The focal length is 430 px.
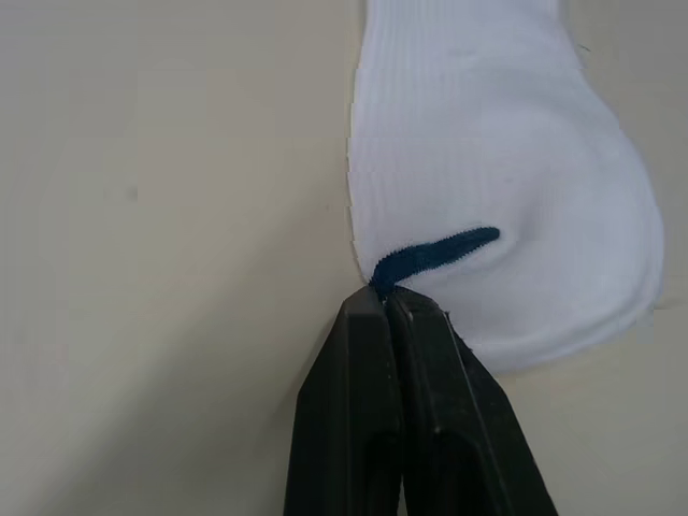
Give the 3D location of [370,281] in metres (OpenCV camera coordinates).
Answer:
(0.006, 0.006, 0.100)

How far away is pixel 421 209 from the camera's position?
0.107 metres

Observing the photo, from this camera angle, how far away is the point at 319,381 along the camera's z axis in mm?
66

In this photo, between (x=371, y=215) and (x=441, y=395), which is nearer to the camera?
(x=441, y=395)

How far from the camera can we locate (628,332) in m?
0.098

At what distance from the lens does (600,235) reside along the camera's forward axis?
0.103m

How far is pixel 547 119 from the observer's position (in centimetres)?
11.7

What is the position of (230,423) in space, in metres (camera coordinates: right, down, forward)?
(-0.024, 0.036, 0.091)

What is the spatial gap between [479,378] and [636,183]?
0.082m

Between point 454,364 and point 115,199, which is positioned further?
point 115,199

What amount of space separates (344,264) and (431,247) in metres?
0.021

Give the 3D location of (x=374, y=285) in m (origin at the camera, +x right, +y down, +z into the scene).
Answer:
(0.007, 0.006, 0.098)

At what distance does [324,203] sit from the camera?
0.366 feet

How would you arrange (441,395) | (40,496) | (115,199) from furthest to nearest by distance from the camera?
(115,199), (40,496), (441,395)

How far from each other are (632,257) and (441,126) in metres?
0.058

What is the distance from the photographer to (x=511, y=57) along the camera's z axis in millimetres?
133

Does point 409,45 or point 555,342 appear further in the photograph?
point 409,45

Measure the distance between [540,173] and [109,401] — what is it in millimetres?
117

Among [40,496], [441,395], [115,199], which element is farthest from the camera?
[115,199]

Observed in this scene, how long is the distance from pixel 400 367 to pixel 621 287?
0.065 meters

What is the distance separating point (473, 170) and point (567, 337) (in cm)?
4.7

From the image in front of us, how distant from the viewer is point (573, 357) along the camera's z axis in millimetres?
96

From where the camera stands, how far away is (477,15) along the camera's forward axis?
140 mm
